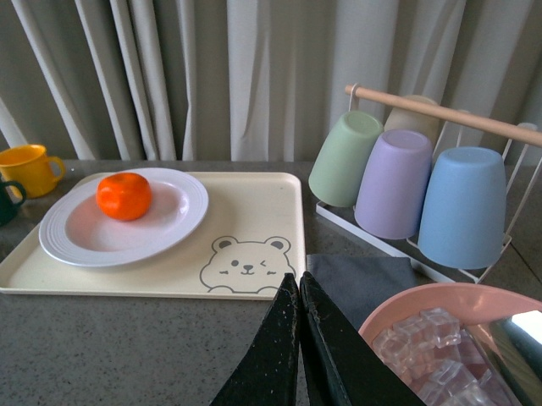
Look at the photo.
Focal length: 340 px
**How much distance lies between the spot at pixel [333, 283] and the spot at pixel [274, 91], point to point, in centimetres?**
My estimate is 33.9 cm.

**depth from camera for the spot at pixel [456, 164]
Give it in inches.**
Somewhere near 11.9 in.

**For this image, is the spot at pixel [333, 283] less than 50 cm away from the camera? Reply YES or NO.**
YES

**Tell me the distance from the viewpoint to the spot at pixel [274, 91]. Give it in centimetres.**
Approximately 55.9 cm.

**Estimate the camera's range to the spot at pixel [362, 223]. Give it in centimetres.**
About 38.9 cm from the camera.

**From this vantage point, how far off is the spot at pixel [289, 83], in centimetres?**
It's 55.8 cm away.

